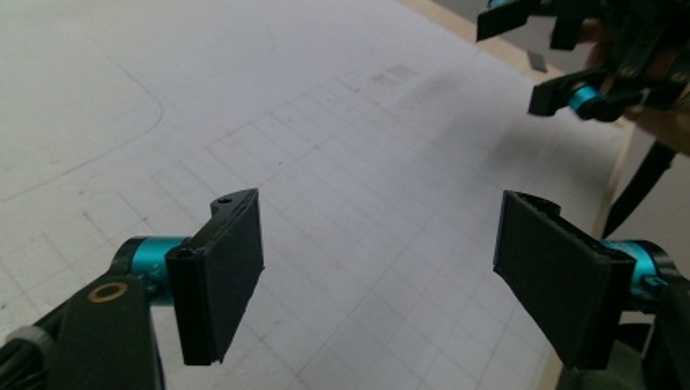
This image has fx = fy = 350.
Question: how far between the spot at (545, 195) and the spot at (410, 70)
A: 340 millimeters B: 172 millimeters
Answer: B: 172 millimeters

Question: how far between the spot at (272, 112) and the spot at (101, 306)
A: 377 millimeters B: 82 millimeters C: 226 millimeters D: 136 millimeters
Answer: C: 226 millimeters

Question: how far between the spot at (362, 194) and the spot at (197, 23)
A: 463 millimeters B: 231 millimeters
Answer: B: 231 millimeters

